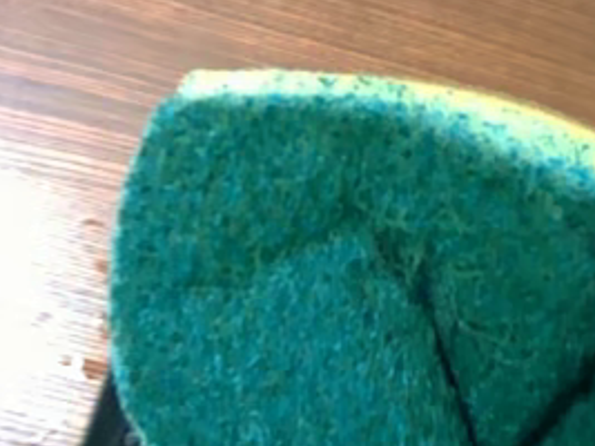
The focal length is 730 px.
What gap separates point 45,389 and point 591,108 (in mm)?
282

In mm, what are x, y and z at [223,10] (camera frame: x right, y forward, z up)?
(-32, 366, 100)

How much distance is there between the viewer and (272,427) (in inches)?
2.71

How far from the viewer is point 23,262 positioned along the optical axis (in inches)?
12.84

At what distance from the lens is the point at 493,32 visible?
1.205ft

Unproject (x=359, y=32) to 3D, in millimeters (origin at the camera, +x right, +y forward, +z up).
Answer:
(32, 365, 94)

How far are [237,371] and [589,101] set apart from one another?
0.34 metres

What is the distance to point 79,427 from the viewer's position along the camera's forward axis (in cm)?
30.5

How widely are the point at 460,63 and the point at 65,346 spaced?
221 millimetres

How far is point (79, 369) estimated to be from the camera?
1.024 ft

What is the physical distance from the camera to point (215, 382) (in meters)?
0.07

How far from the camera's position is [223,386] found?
7.0 cm

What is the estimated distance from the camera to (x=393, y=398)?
0.07m

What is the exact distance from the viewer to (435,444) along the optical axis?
65mm

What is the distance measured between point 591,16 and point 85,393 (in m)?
0.31

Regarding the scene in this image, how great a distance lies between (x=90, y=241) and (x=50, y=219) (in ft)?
0.06

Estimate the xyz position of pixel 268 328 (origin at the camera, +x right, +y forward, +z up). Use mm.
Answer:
(-2, 68, -10)
